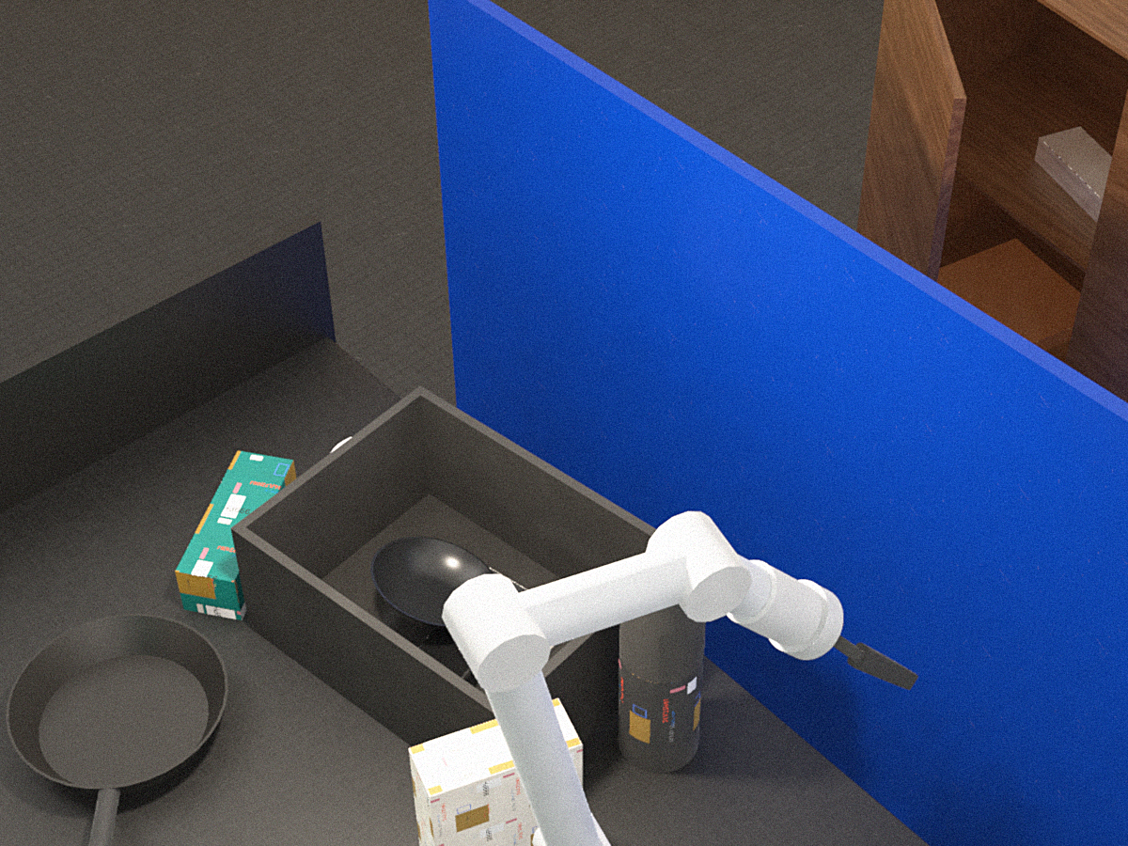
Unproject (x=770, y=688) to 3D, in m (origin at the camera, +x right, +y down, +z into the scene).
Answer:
(0.275, 0.355, 2.556)

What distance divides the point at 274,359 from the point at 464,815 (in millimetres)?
886

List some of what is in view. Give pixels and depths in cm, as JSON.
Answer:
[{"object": "box", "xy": [212, 540], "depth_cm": 222.6}, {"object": "bottle", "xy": [660, 689], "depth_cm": 196.6}]

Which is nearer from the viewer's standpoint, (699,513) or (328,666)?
(699,513)

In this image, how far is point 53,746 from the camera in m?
2.096

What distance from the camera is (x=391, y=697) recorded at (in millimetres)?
2059

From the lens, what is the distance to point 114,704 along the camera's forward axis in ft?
7.010

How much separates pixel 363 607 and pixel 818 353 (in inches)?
23.78

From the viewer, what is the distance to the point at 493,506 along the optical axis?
2279 mm

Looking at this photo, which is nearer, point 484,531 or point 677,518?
point 677,518

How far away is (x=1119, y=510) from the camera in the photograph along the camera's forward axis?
1.859m

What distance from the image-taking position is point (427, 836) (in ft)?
6.172

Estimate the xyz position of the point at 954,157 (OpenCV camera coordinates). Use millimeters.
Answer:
(447, -304, 2193)

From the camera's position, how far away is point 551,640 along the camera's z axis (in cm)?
150.0

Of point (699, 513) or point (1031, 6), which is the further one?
point (1031, 6)

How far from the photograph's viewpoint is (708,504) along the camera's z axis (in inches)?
96.66

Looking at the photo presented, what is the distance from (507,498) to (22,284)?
6.412 ft

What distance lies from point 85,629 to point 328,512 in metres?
0.303
